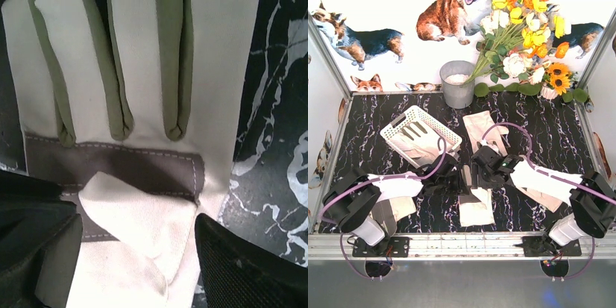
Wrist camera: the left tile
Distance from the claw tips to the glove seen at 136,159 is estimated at 43 mm.
